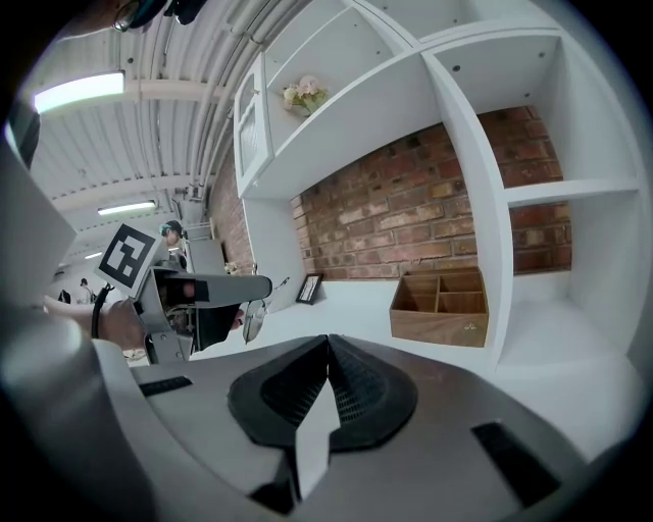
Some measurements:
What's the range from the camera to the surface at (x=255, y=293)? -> 15.8cm
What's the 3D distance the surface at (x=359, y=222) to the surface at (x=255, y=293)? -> 51.6cm
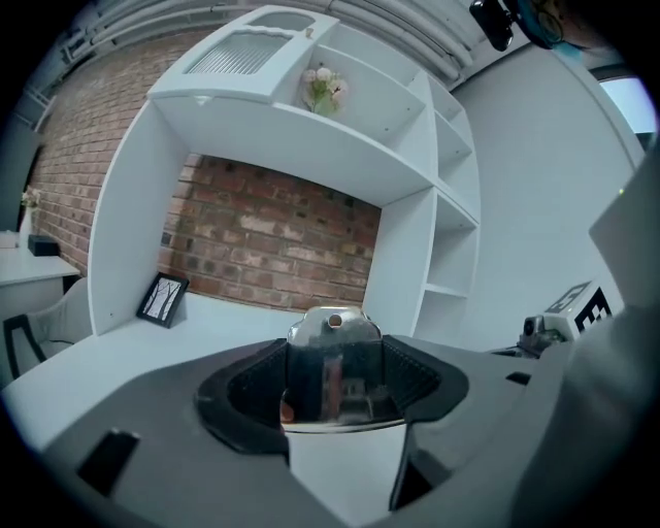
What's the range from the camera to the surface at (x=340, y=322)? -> 8.8cm
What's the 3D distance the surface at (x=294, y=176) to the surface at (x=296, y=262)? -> 31.3cm
